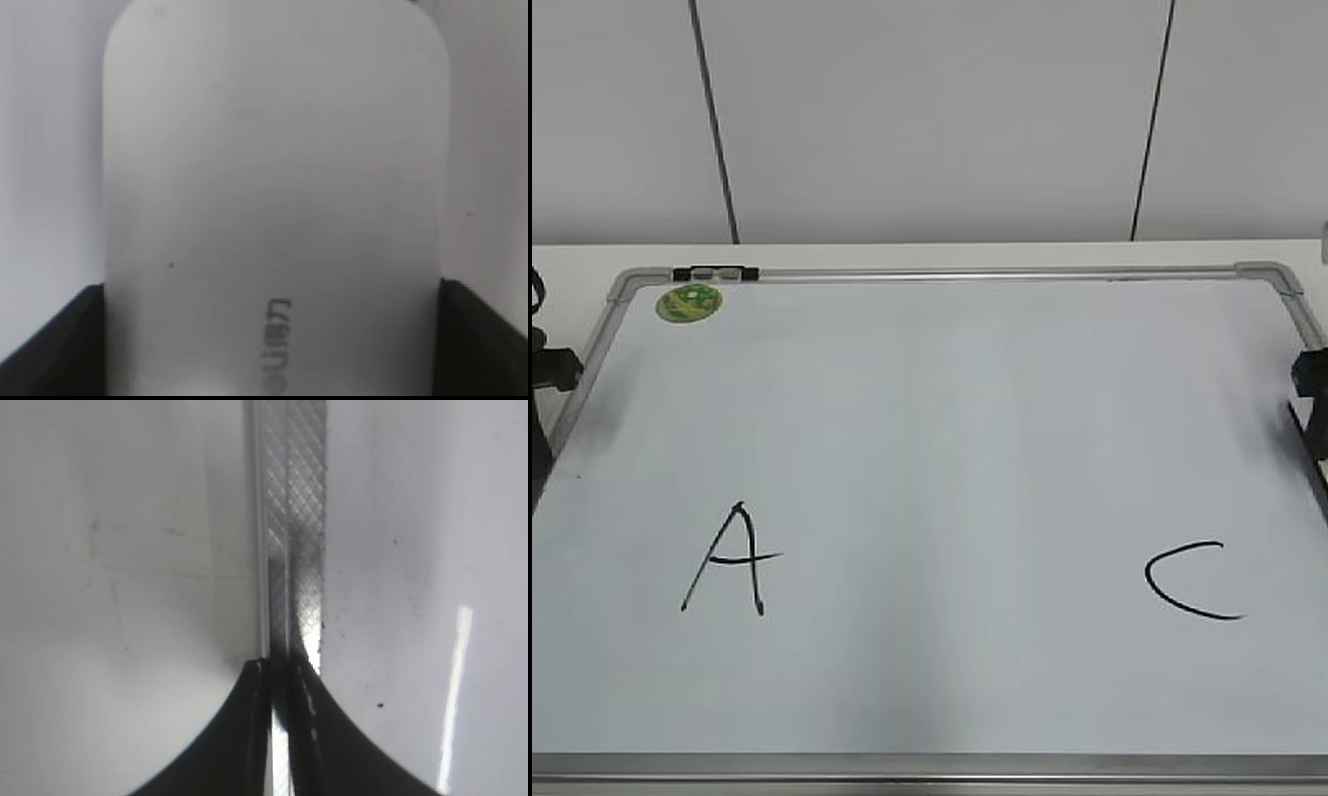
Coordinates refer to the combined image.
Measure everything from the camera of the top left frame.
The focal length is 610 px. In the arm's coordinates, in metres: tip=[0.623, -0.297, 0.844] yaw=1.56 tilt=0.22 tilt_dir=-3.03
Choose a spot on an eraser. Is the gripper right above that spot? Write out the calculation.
Eraser: at (274, 168)
Where the gripper would land: (270, 324)
Offset right in the image ~ 0.001 m
Offset up in the image ~ 0.033 m
Image right, in the arm's axes = (cos(yaw), sin(yaw)) = (cos(1.56), sin(1.56)) = (0.011, 1.000)
Image up, in the arm's axes = (-sin(yaw), cos(yaw)) = (-1.000, 0.011)
Move = offset right * image right + offset up * image up = 0.001 * (0.011, 1.000) + 0.033 * (-1.000, 0.011) = (-0.033, 0.001) m
Goal = tip + move = (0.623, -0.297) + (-0.033, 0.001) = (0.590, -0.296) m
Length of the move = sqrt((-0.033)**2 + 0.001**2) = 0.033 m
Lined up (within 0.02 m)? 0.033 >= 0.02, so no
